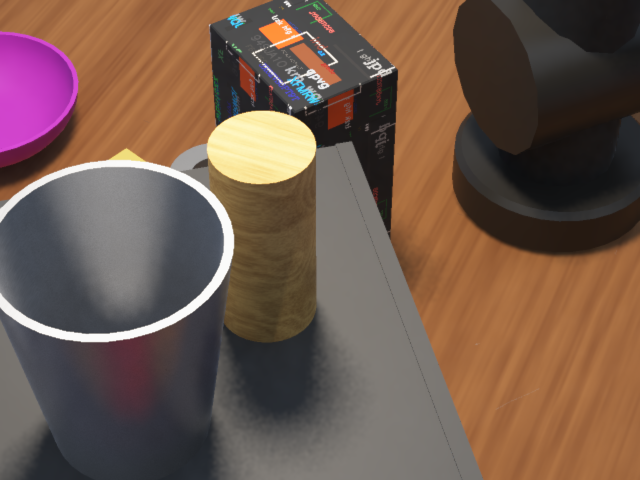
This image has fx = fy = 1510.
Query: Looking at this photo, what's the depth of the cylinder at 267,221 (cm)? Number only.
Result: 54.3
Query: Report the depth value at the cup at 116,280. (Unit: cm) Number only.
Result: 55.4
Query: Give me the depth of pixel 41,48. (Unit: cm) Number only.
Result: 103.6
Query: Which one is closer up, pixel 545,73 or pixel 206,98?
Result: pixel 545,73
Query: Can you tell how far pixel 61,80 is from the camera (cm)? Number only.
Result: 102.9
